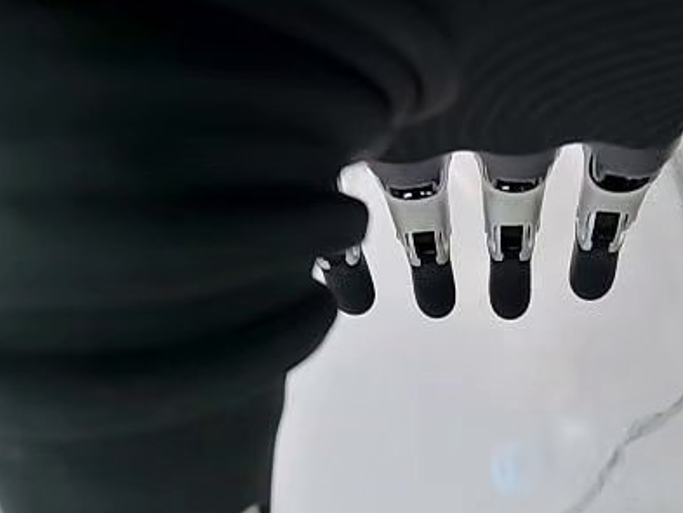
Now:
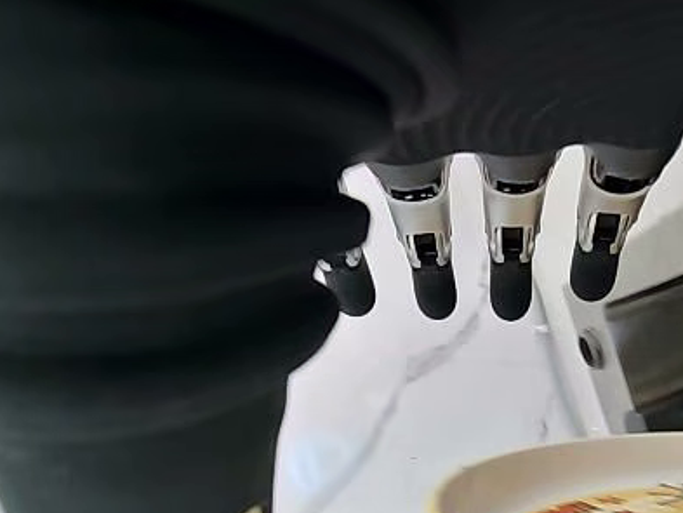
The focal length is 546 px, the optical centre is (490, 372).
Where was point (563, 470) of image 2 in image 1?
out of view
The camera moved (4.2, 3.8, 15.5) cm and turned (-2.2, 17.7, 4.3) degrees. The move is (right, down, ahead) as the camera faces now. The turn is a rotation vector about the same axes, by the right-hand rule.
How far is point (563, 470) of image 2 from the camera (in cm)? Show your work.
Same point in image 1: out of view, so can't triangulate
Depth by eye ≈ 22.0 cm
